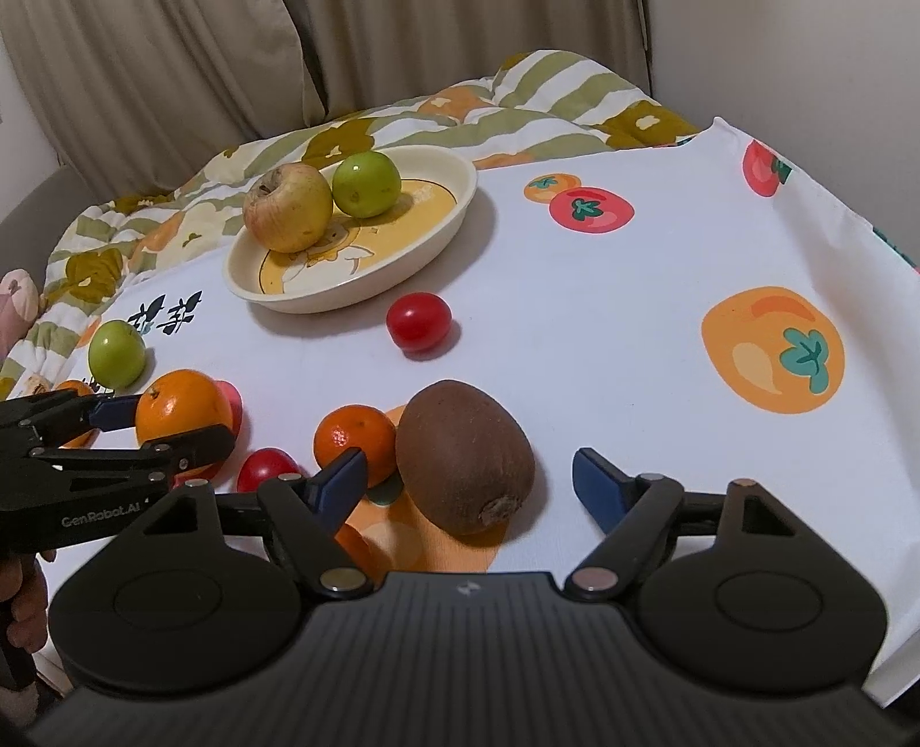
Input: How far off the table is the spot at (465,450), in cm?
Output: Around 5.1 cm.
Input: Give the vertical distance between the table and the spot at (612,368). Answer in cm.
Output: Around 0.0 cm.
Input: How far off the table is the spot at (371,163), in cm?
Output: Around 5.1 cm.
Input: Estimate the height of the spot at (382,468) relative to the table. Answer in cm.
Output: Around 1.8 cm.
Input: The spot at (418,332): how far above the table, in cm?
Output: Around 1.7 cm.
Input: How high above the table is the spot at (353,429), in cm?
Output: Around 2.9 cm.
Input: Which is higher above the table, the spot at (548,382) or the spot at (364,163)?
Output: The spot at (364,163).
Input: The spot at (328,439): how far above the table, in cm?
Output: Around 2.9 cm.
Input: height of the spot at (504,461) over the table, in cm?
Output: Around 4.8 cm.
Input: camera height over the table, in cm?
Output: Around 16.6 cm.
